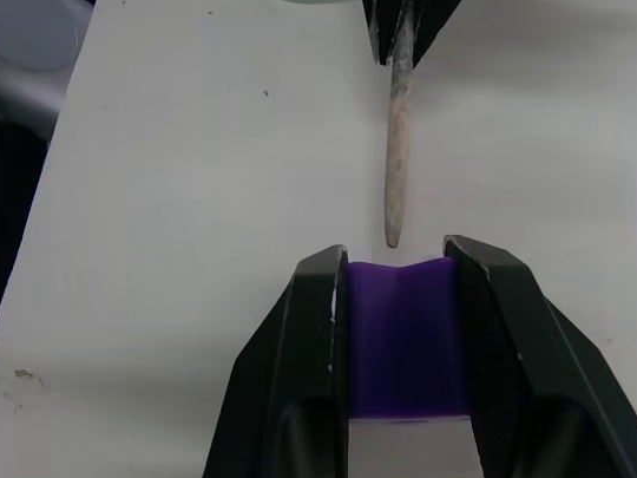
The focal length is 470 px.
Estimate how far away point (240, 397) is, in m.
0.06
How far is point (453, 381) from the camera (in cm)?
7.9
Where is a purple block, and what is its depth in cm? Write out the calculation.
Position in the image: (406, 331)
Endpoints: (402, 267), (410, 420)
Span in pixels = √((410 − 402)² + (420 − 267)²) = 153 px
Actual span ≈ 2.6 cm
Depth = focal length × actual span / span in pixels = 470 × 2.6 / 153 = 8.0 cm
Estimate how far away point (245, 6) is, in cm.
14.0
